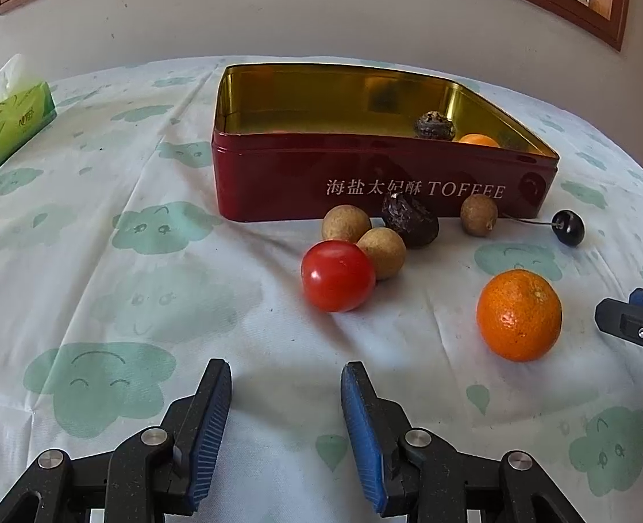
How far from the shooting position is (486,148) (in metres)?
0.19

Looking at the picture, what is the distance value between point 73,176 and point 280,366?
0.737 ft

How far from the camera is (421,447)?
0.240ft

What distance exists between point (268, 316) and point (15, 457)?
0.12 metres

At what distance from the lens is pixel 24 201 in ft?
0.64

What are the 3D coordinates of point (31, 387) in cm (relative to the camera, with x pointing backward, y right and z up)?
(-10.2, -11.8, -5.1)

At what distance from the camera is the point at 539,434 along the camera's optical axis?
115 millimetres

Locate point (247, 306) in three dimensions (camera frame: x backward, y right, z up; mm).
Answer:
(-150, -32, -19)

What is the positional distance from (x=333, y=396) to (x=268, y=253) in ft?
0.26

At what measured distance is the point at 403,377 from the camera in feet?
0.43

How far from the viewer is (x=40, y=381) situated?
10.5 cm

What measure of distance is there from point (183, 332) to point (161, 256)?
5.1 centimetres

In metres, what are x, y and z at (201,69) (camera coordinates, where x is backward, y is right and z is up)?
(-0.447, -0.170, 0.286)

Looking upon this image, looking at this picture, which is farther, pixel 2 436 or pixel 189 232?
pixel 189 232

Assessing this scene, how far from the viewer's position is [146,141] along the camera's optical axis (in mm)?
262

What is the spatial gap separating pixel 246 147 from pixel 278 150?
1.6cm

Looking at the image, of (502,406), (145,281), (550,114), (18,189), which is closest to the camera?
(502,406)

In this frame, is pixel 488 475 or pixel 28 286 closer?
pixel 488 475

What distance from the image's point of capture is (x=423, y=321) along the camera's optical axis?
0.503ft

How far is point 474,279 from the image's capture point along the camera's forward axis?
177 millimetres

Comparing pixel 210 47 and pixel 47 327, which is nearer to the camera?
pixel 47 327

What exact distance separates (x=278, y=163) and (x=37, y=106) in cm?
33.9

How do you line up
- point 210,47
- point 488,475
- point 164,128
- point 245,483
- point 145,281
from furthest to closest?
point 210,47 > point 164,128 > point 145,281 > point 245,483 > point 488,475
